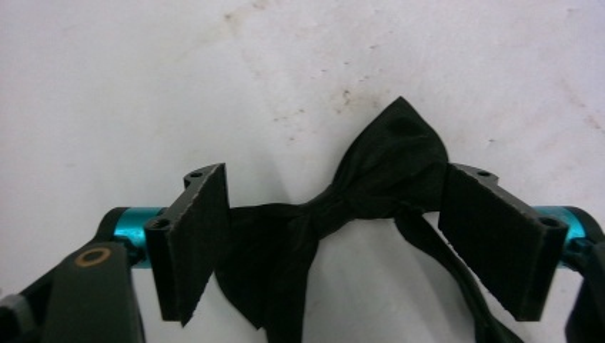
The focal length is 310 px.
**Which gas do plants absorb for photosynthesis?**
Carbon dioxide

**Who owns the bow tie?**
I can't tell from the photo who owns it.

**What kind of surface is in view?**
It's a plain whitish surface with some small brown marks.

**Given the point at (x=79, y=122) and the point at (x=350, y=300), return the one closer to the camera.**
the point at (x=350, y=300)

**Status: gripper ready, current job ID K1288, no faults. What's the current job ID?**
K1288

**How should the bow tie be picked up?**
Gently, by the centre knot

